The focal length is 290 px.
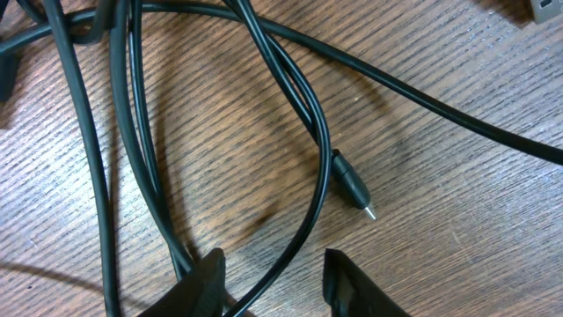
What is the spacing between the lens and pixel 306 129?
3.88 inches

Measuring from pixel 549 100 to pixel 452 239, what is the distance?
0.06 m

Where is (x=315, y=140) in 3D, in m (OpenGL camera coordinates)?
(0.012, 0.006, -0.096)

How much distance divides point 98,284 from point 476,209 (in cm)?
14.8

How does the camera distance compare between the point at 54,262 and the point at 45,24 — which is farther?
the point at 54,262

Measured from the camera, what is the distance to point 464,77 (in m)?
0.10

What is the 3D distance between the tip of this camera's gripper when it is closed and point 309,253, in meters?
0.02

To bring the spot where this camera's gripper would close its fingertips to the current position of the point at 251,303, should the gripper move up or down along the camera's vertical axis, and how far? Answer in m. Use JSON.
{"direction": "down", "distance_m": 0.021}

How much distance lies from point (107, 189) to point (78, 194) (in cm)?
1.1

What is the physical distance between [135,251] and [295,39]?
0.317 ft

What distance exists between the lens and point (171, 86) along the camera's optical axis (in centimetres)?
9.6

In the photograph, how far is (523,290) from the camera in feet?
0.36

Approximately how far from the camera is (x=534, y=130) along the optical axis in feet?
0.32

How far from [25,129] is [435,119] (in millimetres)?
143

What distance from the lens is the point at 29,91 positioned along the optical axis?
0.10 meters

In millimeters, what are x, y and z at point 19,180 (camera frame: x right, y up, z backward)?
(-95, -9, -103)

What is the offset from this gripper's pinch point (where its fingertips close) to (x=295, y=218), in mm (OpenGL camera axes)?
(6, 12, -10)

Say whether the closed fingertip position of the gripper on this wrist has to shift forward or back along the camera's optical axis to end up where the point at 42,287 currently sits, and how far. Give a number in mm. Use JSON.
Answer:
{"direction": "forward", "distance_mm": 17}

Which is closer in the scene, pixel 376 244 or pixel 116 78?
pixel 116 78

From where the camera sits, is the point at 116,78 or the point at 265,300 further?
the point at 265,300

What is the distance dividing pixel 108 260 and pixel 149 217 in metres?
0.02

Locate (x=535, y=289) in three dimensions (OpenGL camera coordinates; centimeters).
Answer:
(9.9, -5.1, -11.0)

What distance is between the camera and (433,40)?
0.09 meters

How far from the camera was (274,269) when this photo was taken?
105 millimetres

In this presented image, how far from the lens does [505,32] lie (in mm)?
92
